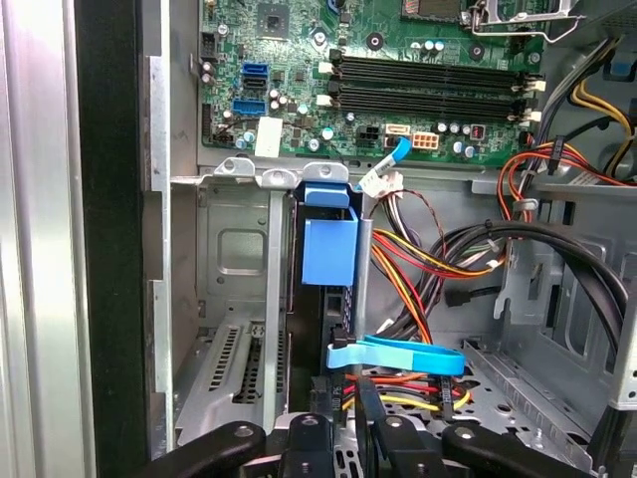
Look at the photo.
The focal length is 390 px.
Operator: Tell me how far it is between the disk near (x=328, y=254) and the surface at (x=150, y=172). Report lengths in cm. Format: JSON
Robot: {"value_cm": 7.1}
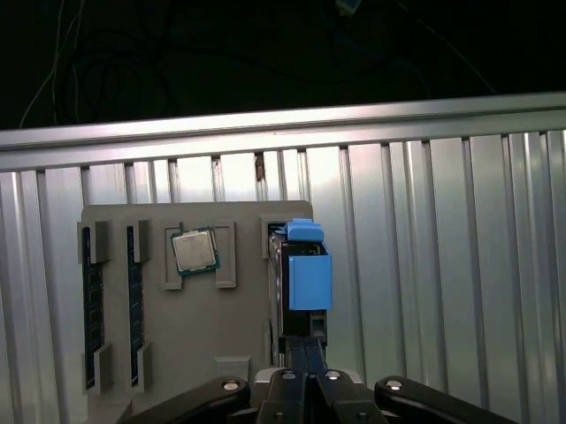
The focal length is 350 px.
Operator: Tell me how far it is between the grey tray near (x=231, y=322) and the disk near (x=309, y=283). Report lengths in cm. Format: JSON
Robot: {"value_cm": 17.5}
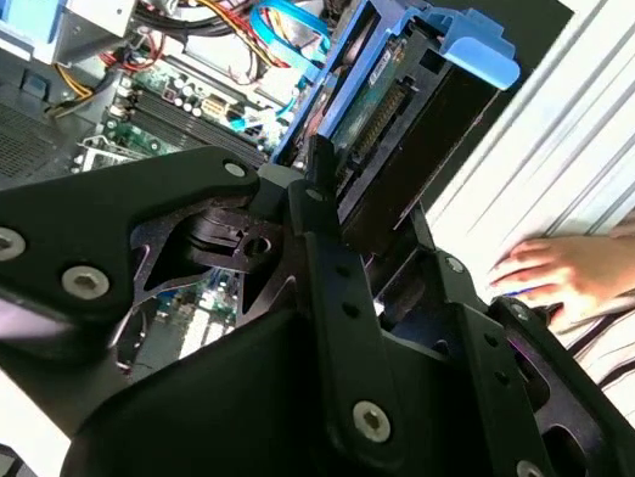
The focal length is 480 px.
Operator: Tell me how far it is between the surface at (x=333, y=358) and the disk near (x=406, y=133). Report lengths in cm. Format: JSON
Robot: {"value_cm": 6.7}
